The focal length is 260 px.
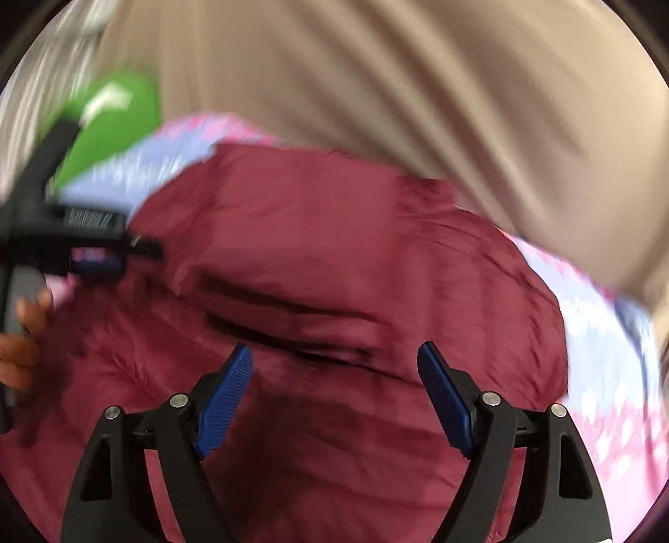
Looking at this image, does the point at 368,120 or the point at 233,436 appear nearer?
the point at 233,436

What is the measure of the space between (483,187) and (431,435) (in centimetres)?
35.6

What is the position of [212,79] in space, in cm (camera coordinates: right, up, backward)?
(-24.1, 38.7, -33.8)

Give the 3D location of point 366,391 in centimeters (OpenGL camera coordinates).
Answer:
(2.1, -8.0, -17.4)

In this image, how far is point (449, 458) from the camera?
0.138 m

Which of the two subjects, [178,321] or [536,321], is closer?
[178,321]

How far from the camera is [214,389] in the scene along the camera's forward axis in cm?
7.2

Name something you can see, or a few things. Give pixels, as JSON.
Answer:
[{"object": "jacket", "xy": [334, 250]}]

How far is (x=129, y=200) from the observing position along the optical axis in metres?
0.267

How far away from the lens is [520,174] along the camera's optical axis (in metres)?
0.291

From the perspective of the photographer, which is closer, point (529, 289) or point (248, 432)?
point (248, 432)

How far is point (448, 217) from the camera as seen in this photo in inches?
12.42

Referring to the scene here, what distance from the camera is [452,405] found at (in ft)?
0.228

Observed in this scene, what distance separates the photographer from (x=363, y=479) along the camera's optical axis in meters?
0.123

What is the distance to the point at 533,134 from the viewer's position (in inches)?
9.31

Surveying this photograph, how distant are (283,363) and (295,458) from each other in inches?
2.82

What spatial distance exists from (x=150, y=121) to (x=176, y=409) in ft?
1.991

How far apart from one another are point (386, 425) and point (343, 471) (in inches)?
1.78
